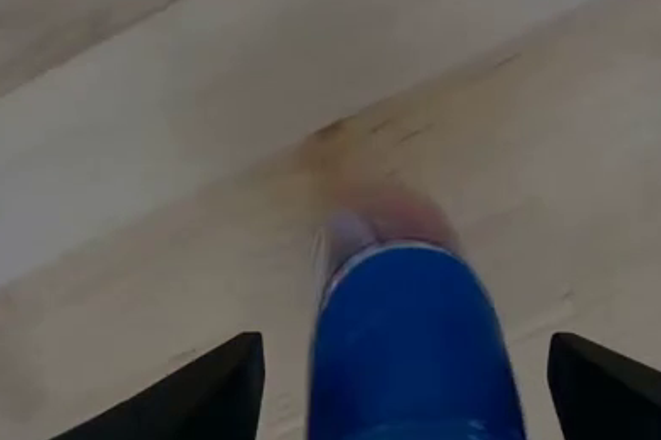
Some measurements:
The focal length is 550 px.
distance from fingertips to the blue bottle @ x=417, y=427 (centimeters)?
approx 2 centimeters
